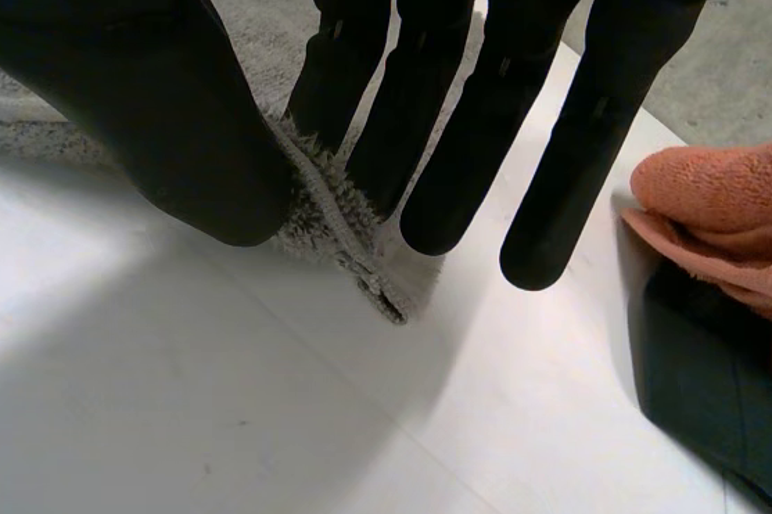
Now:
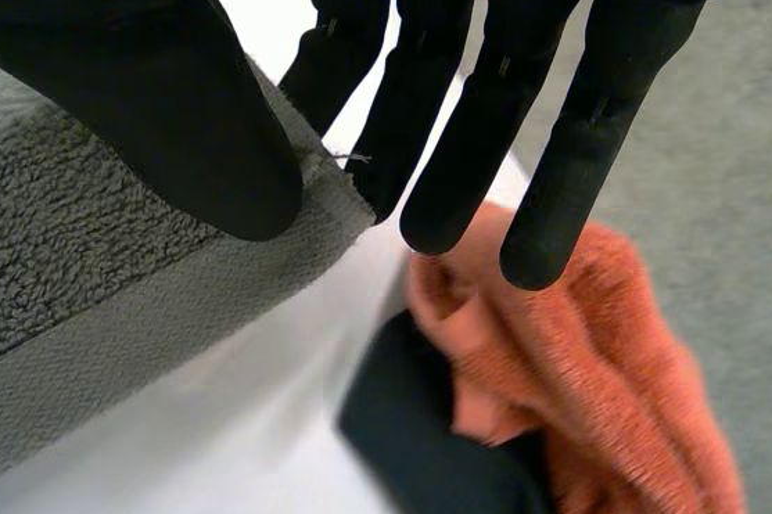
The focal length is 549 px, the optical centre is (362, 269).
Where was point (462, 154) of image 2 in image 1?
moved
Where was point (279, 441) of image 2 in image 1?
[607, 435]
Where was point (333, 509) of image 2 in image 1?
[681, 498]
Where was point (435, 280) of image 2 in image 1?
[679, 240]
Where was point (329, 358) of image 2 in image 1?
[608, 342]
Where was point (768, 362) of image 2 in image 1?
out of view
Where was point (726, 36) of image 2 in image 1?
out of view
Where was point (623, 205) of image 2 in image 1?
out of view
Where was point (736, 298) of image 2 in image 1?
out of view
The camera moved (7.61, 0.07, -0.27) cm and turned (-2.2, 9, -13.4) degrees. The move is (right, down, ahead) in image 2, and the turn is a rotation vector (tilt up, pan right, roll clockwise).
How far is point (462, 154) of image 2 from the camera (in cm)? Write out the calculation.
Same point in image 1: it moved, so can't triangulate
Estimated depth ≈ 13.0 cm
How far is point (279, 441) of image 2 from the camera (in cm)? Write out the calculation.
Same point in image 1: (607, 435)
Lens distortion: small
Without the rotation = (607, 435) rotated by (2.2, -9, 13.4) degrees = (469, 444)
Shift in x = 469 - 279 = 190 px
Pixels from centre = 469 - 362 = 107 px
Depth = (focal length · move right - pixels from centre · move ahead) / shift = (549 · 7.61 - 107 · (-0.27)) / 190 = (4177.89 - (-28.89)) / 190 = 4206.78 / 190 = 22.1 cm
